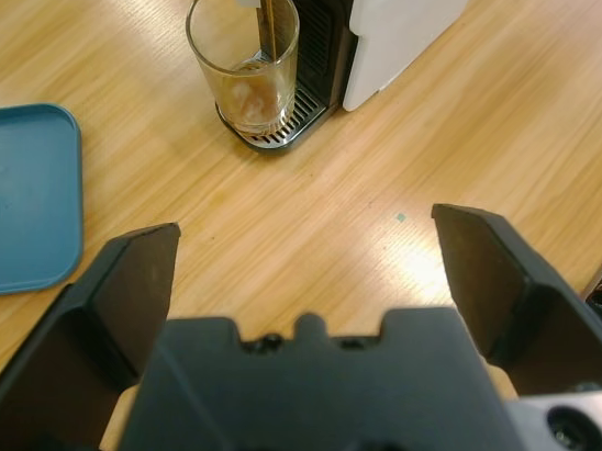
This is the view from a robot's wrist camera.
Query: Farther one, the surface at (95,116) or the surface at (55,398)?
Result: surface at (95,116)
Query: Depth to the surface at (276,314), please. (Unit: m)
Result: 0.278
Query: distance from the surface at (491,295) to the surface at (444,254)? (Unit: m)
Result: 0.029
